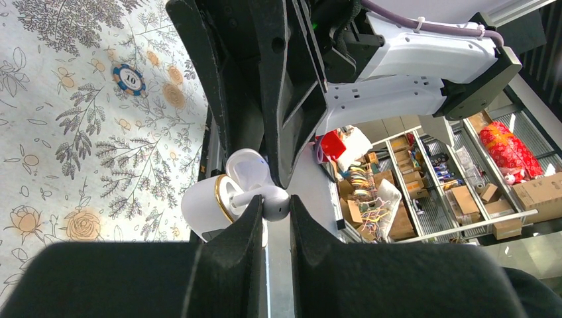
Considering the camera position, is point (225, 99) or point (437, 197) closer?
point (225, 99)

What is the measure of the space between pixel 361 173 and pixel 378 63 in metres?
3.59

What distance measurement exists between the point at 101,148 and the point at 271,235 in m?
0.30

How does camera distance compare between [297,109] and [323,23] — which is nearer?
[297,109]

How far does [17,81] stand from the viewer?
230 millimetres

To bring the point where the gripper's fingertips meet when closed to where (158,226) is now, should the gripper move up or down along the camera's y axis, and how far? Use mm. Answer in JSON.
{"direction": "down", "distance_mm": 49}

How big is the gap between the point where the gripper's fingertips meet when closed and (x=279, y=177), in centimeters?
1.3

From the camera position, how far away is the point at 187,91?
1.413 ft

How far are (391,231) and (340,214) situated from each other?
3255 mm

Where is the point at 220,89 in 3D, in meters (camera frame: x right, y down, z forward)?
(-0.037, -0.043, 0.171)

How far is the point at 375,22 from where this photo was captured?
0.31 metres

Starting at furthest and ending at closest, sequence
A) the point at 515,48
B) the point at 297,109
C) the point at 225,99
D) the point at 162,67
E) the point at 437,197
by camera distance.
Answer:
the point at 437,197, the point at 515,48, the point at 162,67, the point at 297,109, the point at 225,99

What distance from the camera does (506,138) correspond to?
3.63 meters

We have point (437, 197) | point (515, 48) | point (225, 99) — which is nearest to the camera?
point (225, 99)

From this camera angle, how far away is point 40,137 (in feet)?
0.75

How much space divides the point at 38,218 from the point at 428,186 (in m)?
4.34

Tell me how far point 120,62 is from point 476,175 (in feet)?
14.13

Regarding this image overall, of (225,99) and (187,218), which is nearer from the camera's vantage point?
(187,218)

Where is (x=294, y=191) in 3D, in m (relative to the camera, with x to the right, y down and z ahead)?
(0.028, 0.067, 0.643)

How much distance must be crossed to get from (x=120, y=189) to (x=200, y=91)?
236 millimetres

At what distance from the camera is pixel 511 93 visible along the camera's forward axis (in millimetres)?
3988

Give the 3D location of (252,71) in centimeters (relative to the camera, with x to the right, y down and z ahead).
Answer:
(-2.0, -6.1, 19.2)

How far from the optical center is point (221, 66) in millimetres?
175

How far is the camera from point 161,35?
42.4cm

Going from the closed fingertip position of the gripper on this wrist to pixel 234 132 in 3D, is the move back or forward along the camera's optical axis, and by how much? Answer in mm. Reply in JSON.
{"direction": "forward", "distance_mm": 24}

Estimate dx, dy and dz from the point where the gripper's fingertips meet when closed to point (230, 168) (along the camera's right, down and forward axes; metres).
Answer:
(-0.025, -0.015, 0.001)

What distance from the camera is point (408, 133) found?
4.41 m
